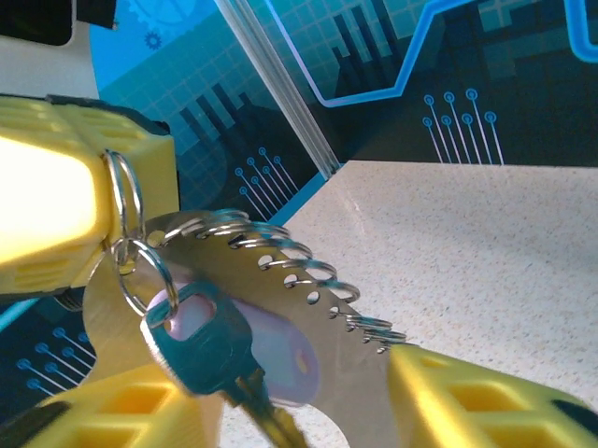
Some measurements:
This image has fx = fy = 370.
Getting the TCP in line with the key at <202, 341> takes 2 cm to the left and 2 cm up.
